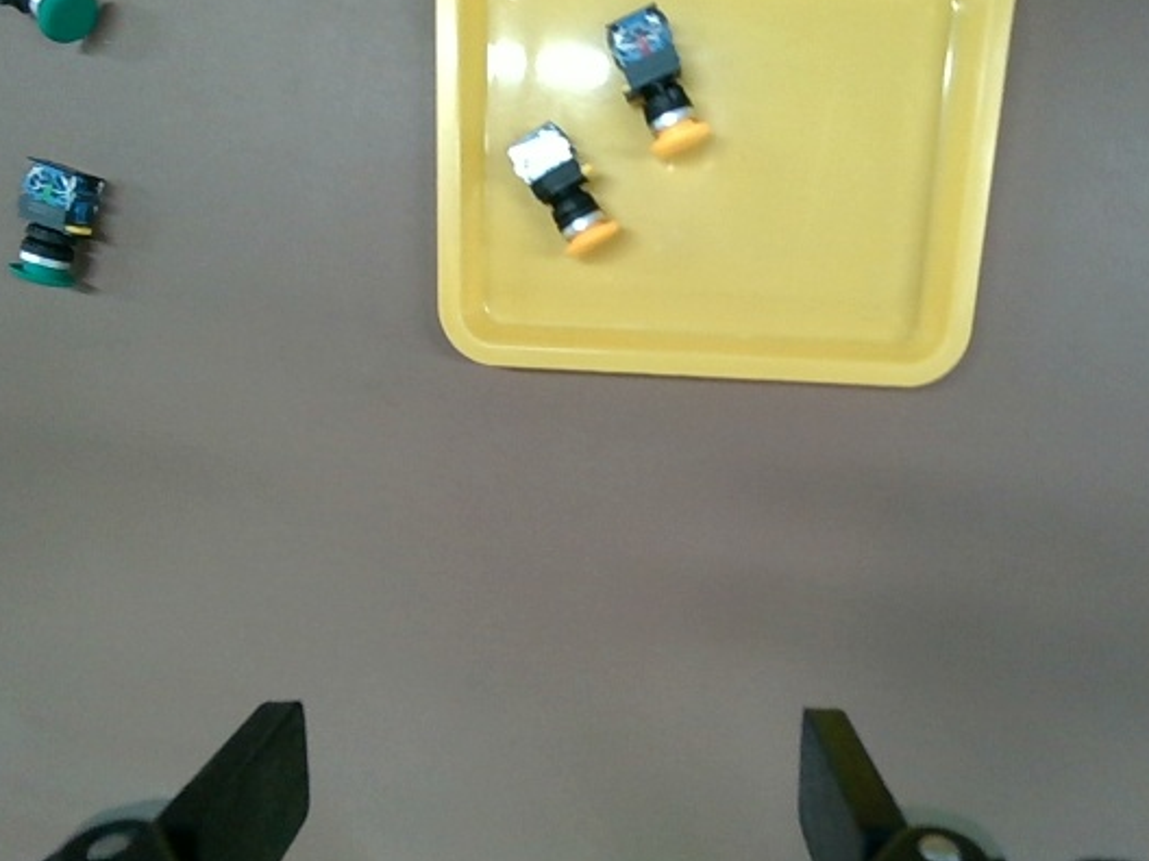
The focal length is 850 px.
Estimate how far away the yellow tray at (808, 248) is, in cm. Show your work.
Real size ≈ 33.5 cm
Opposite edges: (439, 143), (991, 155)
Size in the image = √((991 - 439)² + (155 - 143)²) = 552 px
Distance from the camera = focal length · real size / size in the image = 850 · 33.5 / 552 = 51.6 cm
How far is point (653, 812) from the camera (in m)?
0.630
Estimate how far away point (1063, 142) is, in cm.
51.2
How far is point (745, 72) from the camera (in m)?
0.516
